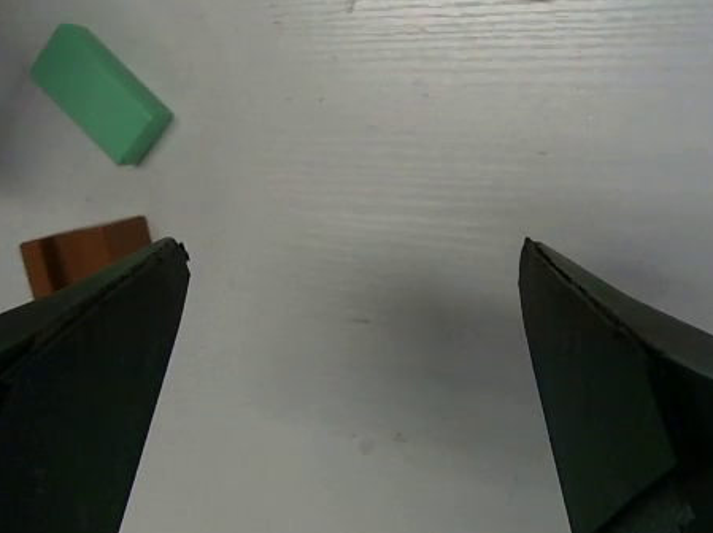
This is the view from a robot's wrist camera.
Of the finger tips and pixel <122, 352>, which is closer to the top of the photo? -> The finger tips.
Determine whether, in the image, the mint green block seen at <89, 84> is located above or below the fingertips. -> Above.
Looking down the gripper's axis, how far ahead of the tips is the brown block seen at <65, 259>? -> 6.1 cm.
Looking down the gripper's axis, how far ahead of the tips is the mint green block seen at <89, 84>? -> 11.6 cm.
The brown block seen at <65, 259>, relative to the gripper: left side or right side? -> Left.
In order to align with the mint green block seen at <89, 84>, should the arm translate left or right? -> Left.
